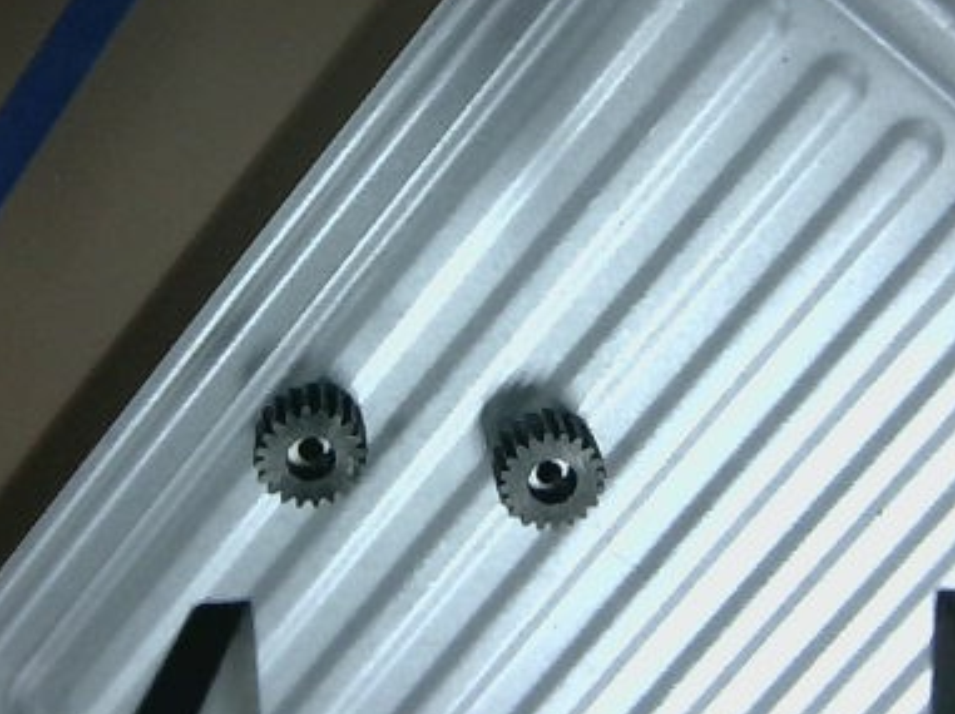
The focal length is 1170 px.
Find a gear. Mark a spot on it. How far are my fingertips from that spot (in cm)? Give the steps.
Where the fingertips would meet: at (587, 627), depth ≈ 16.0 cm
Gear: at (309, 452), depth ≈ 22.6 cm
Forward = object depth - fingertip depth = 22.6 - 16.0 = 6.6 cm
Right of the fingertips ≈ -4.9 cm
Down from the fingertips ≈ -1.0 cm
Straight-line distance = √(forward² + right² + down²) = √(6.6² + (-4.9)² + (-1.0)²) = 8.3 cm
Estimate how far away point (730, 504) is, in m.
0.241
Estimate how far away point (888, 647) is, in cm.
24.8
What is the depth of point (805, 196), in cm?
22.9
